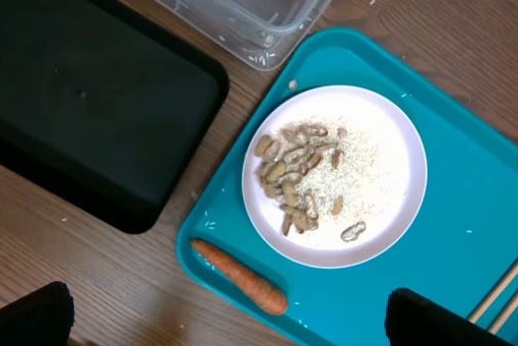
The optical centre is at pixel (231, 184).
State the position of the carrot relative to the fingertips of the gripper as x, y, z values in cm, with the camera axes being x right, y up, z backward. (3.4, -8.0, -25.5)
